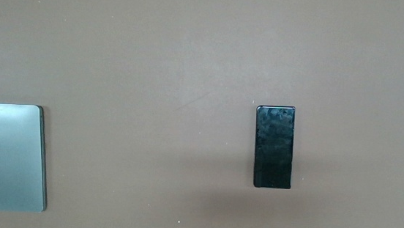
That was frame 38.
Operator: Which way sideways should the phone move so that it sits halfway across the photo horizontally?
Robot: Left.
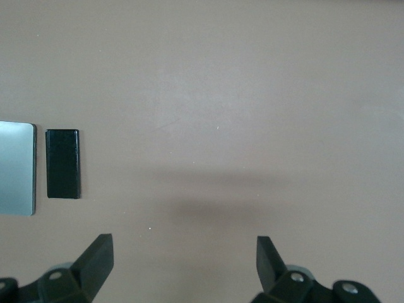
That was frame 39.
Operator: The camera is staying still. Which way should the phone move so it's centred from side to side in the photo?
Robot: Right.
